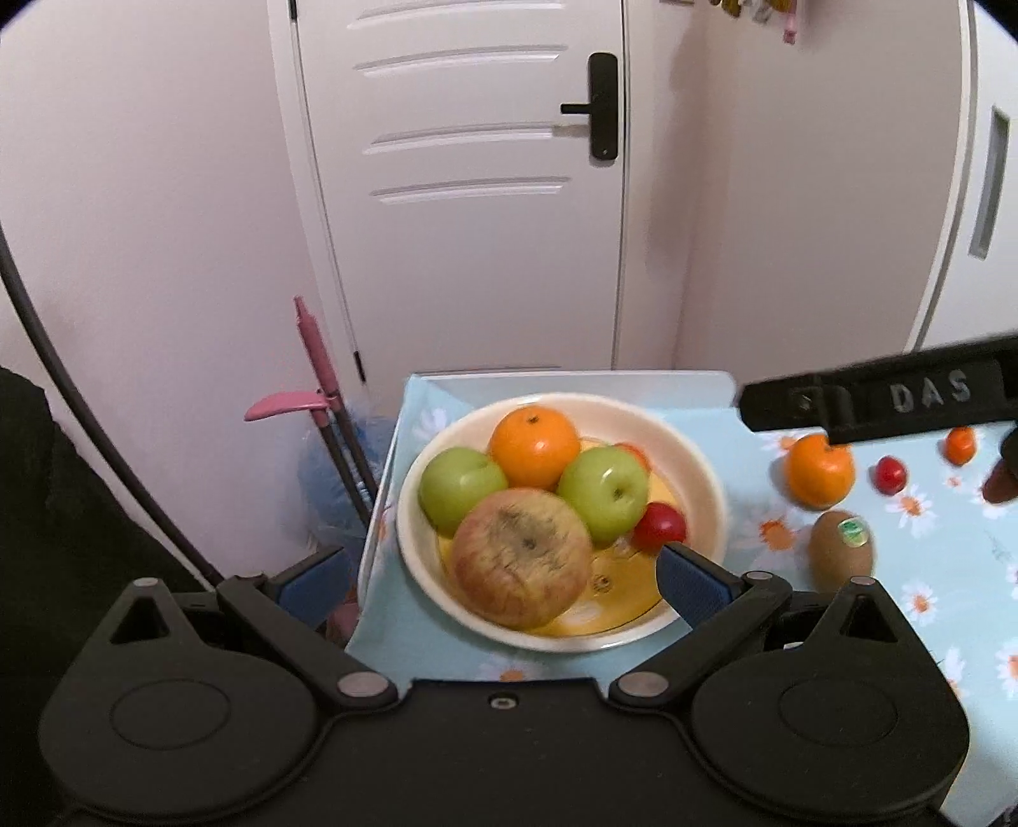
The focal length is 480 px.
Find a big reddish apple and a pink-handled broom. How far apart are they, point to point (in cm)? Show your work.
Big reddish apple: at (522, 557), depth: about 21.7 cm
Pink-handled broom: at (313, 340), depth: about 45.4 cm
Gap in the image plane: about 25.7 cm
Depth gap = 45.4 - 21.7 = 23.7 cm
Distance = sqrt(gap in the image plane^2 + depth gap^2) = sqrt(25.7^2 + 23.7^2) = 35.0 cm
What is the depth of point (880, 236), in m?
0.42
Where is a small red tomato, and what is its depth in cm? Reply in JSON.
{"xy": [891, 473], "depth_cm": 29.3}
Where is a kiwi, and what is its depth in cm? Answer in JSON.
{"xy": [840, 549], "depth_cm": 23.6}
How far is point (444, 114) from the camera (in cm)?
92.5
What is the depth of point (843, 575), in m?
0.23
